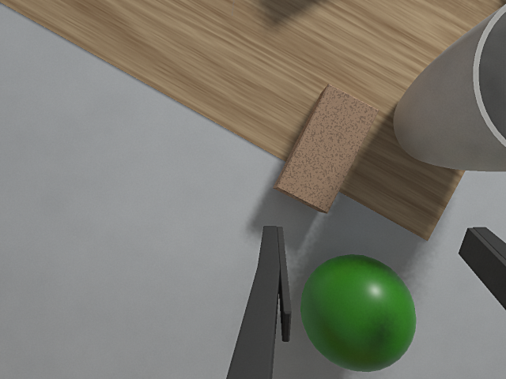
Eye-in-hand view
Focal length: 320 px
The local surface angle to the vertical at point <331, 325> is 50 deg.
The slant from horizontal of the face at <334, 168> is 0 deg.
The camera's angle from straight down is 2 deg.
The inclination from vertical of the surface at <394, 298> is 54 deg.
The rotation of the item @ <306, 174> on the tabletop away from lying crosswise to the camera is 63 deg.
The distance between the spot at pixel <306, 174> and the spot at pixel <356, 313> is 7 centimetres.
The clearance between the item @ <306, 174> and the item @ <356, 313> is 2 centimetres.
